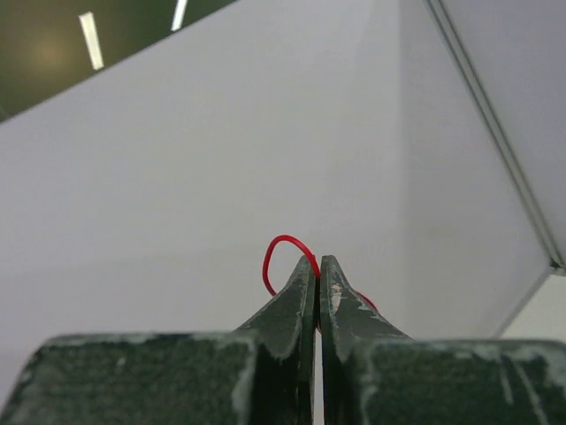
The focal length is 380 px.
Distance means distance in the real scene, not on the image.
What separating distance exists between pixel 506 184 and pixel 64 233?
3.141ft

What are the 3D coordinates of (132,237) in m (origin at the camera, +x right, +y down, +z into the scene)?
(-0.237, 0.040, 0.634)

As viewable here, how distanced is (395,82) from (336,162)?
9.05 inches

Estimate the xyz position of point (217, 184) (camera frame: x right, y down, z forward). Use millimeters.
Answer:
(-112, -48, 678)

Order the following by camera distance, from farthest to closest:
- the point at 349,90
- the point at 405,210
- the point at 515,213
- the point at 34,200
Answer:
the point at 515,213, the point at 405,210, the point at 349,90, the point at 34,200

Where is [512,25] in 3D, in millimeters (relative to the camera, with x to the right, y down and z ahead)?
(466, -381, 725)

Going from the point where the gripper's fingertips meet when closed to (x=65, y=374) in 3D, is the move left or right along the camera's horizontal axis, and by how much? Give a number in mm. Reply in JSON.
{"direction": "left", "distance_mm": 33}

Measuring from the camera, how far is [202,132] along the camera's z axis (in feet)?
2.193

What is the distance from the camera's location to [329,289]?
0.105m

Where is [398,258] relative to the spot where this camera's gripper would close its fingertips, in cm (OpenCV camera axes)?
(23.7, 8.0, 66.1)

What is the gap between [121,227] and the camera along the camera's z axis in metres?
0.628

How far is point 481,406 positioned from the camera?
0.028 meters

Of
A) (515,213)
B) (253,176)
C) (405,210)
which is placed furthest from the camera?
(515,213)

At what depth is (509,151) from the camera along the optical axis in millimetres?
899

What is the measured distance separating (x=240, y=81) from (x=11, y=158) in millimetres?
361

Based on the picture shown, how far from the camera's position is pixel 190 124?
0.661 meters

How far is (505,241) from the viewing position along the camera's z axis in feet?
3.029

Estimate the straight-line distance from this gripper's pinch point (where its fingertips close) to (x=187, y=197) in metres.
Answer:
0.544

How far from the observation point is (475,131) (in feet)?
2.892

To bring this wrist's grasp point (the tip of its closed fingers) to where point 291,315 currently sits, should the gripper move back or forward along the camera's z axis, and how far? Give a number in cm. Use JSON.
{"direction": "back", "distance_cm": 6.1}

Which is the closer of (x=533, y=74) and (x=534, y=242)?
(x=533, y=74)

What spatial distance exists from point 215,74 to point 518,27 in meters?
0.605

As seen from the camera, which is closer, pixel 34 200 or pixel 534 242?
pixel 34 200

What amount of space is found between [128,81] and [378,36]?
49.5 centimetres

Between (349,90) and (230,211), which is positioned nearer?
(230,211)

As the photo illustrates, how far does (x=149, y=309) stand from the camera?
644 millimetres

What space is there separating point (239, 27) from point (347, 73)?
0.224 meters
